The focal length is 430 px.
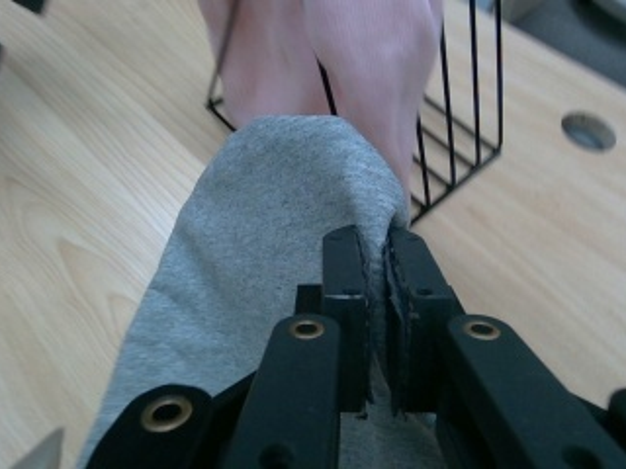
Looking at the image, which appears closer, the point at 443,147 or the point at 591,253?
the point at 591,253

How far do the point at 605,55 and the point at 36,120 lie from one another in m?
1.707

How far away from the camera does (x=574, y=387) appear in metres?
0.247

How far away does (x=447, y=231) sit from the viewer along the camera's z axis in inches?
11.89

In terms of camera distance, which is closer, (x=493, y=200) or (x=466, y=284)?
(x=466, y=284)

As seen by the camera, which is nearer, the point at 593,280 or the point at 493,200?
the point at 593,280

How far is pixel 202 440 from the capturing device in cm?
5.4

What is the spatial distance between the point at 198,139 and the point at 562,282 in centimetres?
28.9

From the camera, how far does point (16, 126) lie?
13.30 inches

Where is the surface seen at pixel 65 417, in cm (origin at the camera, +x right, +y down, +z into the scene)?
(-13.1, 9.7, 22.9)

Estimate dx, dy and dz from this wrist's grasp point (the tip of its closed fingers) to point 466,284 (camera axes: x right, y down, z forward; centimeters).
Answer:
(8.9, 2.5, 16.9)

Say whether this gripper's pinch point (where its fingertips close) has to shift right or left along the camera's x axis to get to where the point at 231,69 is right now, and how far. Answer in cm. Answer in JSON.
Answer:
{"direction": "left", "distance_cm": 6.8}

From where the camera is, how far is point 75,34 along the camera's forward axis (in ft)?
1.316

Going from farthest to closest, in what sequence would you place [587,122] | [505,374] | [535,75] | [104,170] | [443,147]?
[535,75] > [587,122] > [443,147] > [104,170] > [505,374]

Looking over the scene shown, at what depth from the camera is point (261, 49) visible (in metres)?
0.258

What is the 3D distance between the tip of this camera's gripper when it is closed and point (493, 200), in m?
0.245

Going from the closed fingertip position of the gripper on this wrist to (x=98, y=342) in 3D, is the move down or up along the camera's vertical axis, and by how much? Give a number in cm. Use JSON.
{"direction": "down", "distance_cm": 5.5}

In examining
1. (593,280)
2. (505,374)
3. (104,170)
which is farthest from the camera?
(104,170)

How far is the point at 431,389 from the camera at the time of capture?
0.080 meters

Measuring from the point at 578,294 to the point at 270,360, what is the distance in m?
0.287

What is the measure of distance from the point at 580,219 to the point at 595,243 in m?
0.021

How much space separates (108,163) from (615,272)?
0.377 m

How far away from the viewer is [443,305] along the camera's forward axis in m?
0.077

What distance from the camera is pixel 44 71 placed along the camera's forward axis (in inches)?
14.67

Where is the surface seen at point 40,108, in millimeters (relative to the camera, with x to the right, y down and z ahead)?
(-219, -101, 349)

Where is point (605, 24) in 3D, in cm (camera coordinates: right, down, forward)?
(108.2, -77.9, 150.8)
